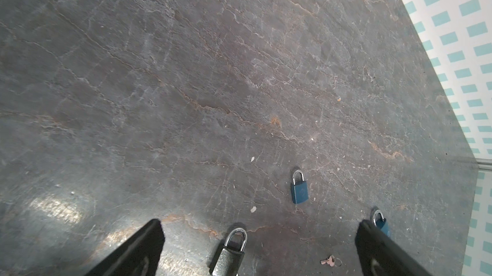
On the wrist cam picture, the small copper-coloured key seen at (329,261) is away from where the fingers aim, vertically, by 23.9 cm down.
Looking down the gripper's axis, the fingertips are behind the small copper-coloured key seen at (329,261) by 11.9 cm.
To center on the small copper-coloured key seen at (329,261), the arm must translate right.
